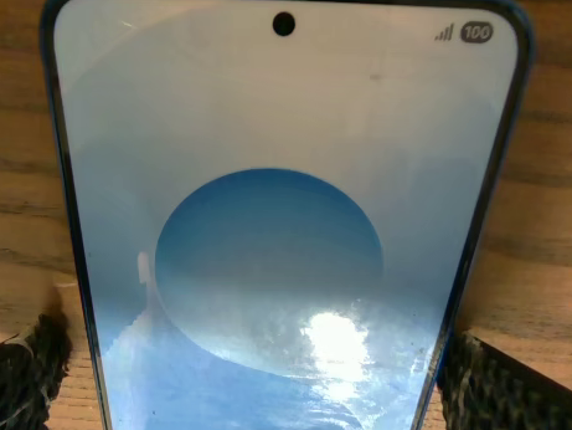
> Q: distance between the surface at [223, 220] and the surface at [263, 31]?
Approx. 3.2 cm
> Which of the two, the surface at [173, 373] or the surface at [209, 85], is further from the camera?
The surface at [173, 373]
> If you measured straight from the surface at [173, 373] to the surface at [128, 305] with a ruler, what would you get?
Approx. 2.0 cm
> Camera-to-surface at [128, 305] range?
Approx. 8.0 cm
